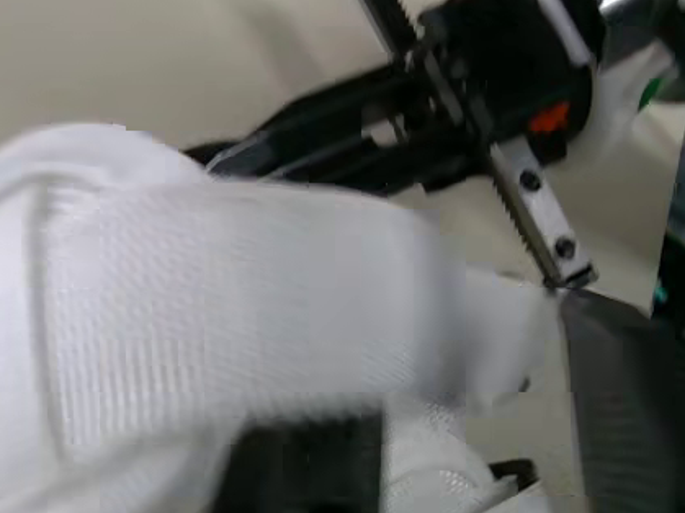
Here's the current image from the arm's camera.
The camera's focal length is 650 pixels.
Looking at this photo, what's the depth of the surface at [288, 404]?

I'd say 62 mm.

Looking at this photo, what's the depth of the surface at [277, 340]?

I'd say 62 mm.

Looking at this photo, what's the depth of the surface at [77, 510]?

I'd say 67 mm.

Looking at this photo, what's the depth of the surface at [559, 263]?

I'd say 165 mm.

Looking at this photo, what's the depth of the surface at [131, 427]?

I'd say 65 mm.

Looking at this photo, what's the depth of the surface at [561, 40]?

I'd say 158 mm.

